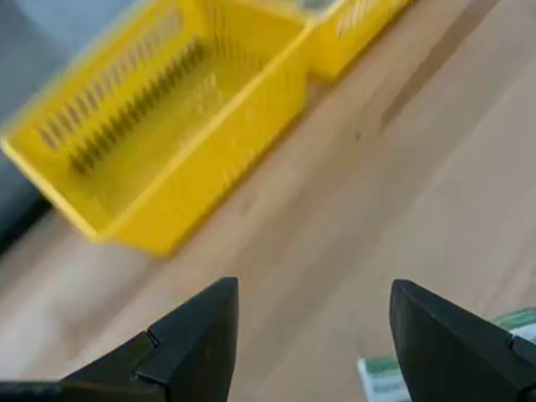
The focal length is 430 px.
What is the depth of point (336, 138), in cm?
25.2
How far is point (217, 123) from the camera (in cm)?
20.0
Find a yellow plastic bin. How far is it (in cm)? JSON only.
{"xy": [135, 140], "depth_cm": 28.3}
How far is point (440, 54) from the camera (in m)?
0.262
